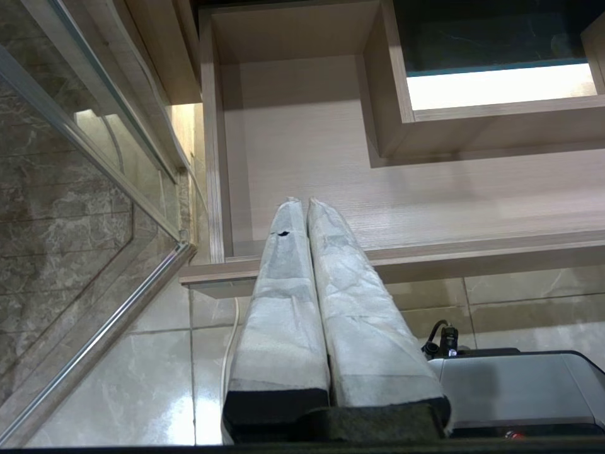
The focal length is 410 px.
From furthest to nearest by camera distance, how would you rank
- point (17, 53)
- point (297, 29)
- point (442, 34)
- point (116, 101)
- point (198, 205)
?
point (198, 205) → point (442, 34) → point (297, 29) → point (116, 101) → point (17, 53)

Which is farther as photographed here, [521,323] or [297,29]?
[521,323]

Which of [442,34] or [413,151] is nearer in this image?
[413,151]

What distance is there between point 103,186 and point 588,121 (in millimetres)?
877

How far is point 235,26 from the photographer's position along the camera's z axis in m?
0.609

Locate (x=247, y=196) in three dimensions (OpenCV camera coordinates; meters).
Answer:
(-0.090, -0.047, 0.641)

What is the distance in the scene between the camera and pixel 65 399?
0.749m

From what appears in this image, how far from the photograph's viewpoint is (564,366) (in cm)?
62.5

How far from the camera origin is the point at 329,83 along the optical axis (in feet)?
2.298

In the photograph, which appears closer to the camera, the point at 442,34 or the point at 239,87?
the point at 239,87

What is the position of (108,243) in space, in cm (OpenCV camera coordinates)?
(-41.0, 3.5, 82.6)

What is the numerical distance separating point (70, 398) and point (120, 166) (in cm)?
51.2

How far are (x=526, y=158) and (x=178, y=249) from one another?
64.6cm

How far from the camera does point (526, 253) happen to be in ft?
1.475

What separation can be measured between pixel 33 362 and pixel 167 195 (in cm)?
42.1

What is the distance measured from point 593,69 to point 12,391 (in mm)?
1222

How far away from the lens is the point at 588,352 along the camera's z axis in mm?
877

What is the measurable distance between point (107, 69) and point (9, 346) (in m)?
0.609

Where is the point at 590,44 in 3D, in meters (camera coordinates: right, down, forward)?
(0.494, -0.315, 0.759)

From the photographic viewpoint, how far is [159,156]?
0.734 metres

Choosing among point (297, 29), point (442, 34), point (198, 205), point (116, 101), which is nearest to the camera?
point (116, 101)

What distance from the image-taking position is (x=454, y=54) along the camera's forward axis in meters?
0.783

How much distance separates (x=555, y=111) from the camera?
0.587m
